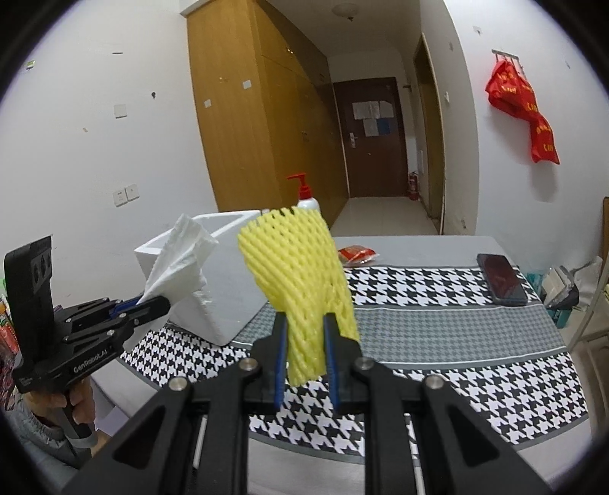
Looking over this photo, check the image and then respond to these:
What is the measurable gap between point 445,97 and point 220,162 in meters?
1.81

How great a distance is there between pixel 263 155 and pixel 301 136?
0.62 metres

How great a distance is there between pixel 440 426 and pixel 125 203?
1.47 metres

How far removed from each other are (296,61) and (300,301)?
2519 mm

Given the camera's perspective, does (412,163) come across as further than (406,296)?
Yes

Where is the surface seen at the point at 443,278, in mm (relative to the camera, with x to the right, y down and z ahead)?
(261, 36, 385)

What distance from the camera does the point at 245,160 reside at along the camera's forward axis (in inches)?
58.89

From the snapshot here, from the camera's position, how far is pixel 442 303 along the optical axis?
328mm

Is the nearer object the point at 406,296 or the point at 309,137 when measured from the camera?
the point at 406,296

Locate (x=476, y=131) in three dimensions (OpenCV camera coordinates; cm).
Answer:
(93.3, -69.3, 86.9)

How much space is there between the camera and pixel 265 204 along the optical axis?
5.350 feet

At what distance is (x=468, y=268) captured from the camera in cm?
39.0

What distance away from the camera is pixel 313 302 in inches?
4.47

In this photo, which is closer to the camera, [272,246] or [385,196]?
[272,246]

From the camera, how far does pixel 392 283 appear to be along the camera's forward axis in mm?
403

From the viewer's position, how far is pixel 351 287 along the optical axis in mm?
422

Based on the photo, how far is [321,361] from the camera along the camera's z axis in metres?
0.11
